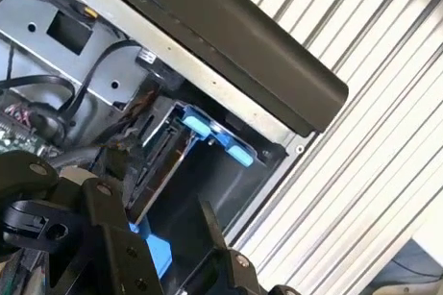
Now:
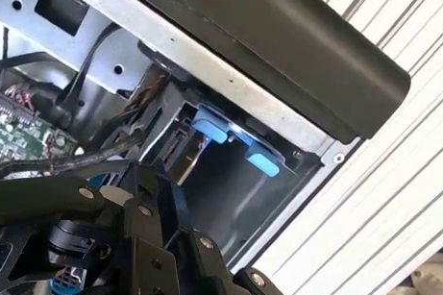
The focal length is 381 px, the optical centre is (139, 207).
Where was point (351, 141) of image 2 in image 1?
[308, 135]
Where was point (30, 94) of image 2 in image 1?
[28, 112]
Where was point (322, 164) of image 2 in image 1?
[287, 154]
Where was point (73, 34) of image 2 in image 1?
[78, 53]
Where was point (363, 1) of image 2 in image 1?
[309, 46]
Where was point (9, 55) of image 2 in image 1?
[12, 76]
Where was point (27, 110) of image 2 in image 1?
[24, 127]
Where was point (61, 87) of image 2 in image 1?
[58, 106]
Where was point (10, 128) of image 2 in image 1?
[7, 142]
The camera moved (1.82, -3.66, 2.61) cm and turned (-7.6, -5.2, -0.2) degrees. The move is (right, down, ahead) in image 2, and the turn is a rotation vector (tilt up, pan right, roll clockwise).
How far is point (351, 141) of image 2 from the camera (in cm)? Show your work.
Same point in image 1: (308, 135)
Lens distortion: small
With the camera's turn undone = (308, 135) rotated by (7.6, 5.2, 0.2) degrees = (359, 77)
Parallax in y = 77 - 141 = -64 px
Pixels from centre = 77 - 207 = -130 px
Depth = (focal length * move down - pixels from centre * move ahead) / parallax = (381 * (-3.66) - (-130) * 2.61) / (-64) = (-1394.46 - (-339.3)) / (-64) = -1055.16 / (-64) = 16.5 cm
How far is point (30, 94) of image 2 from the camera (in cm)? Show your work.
Same point in image 1: (28, 112)
Lens distortion: small
With the camera's turn undone = (28, 112) rotated by (7.6, 5.2, 0.2) degrees = (61, 59)
Parallax in y = 59 - 94 = -35 px
Pixels from centre = 59 - 207 = -148 px
Depth = (focal length * move down - pixels from centre * move ahead) / parallax = (381 * (-3.66) - (-148) * 2.61) / (-35) = (-1394.46 - (-386.28)) / (-35) = -1008.18 / (-35) = 28.8 cm
